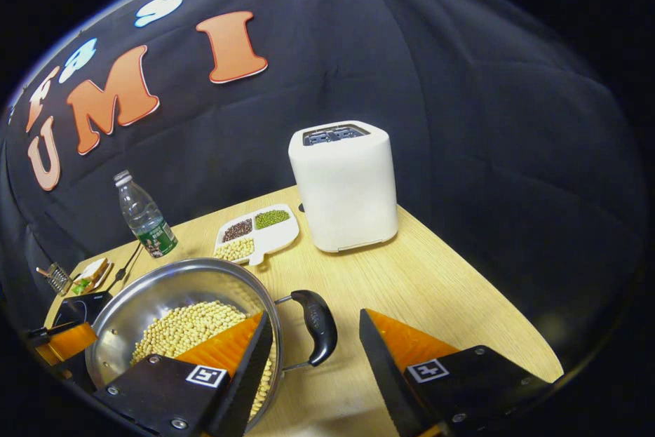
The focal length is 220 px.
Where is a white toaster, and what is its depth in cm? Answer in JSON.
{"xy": [341, 156], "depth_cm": 20.8}
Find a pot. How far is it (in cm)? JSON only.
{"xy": [198, 280], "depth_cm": 23.7}
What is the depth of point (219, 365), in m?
0.075
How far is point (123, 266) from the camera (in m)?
0.396
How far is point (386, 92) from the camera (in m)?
0.507
